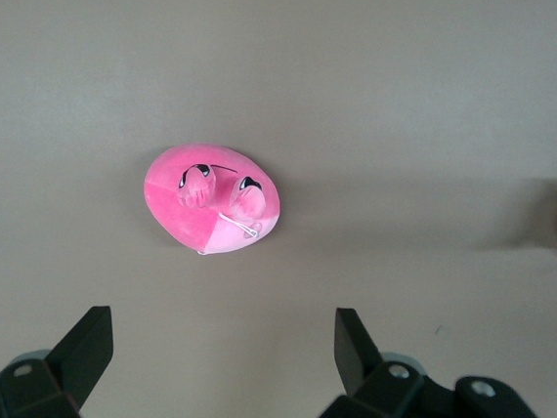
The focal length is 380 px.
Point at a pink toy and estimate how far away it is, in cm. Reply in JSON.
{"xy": [208, 193], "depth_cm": 45.8}
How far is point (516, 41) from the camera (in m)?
0.598
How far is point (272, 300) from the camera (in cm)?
63.3
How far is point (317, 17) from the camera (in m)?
0.580
